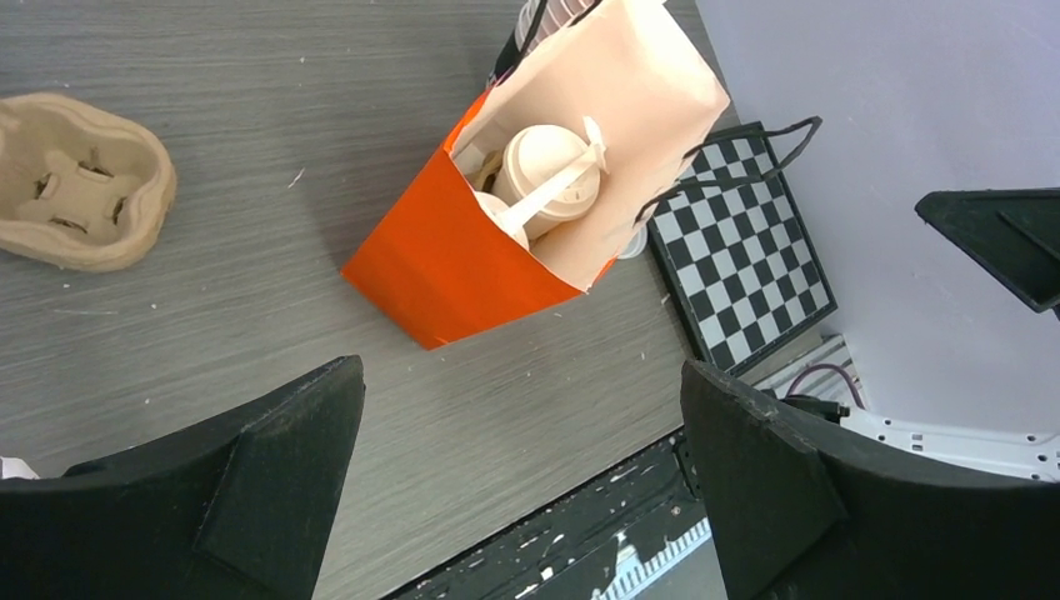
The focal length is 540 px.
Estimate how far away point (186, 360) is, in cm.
42.2
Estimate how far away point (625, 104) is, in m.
0.439
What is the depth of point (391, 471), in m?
0.480
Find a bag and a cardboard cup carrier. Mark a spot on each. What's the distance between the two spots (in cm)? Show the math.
Bag: at (463, 269), depth ≈ 35.3 cm
Cardboard cup carrier: at (81, 188), depth ≈ 38.2 cm
Difference across the image ≈ 28.4 cm
Depth difference = 38.2 − 35.3 = 2.9 cm
Distance = √(difference across the image² + depth difference²) = √(28.4² + 2.9²) = 28.5 cm
